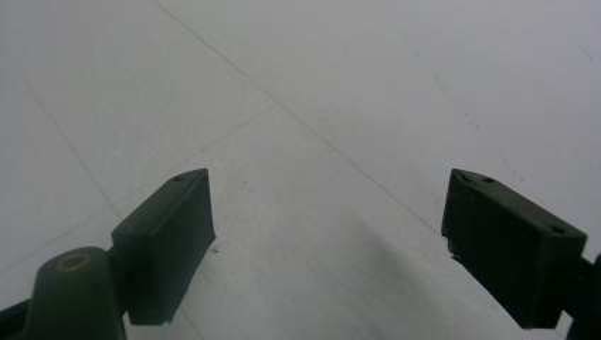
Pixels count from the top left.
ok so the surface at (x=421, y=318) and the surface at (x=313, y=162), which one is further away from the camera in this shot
The surface at (x=313, y=162)
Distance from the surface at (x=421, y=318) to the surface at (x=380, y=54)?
Roughly 15.7 cm
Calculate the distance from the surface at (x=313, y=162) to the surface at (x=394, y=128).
Roughly 5.1 cm
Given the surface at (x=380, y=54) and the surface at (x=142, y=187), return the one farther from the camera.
The surface at (x=380, y=54)
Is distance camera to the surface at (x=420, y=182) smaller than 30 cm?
Yep
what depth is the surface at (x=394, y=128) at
Roughly 16.8 cm
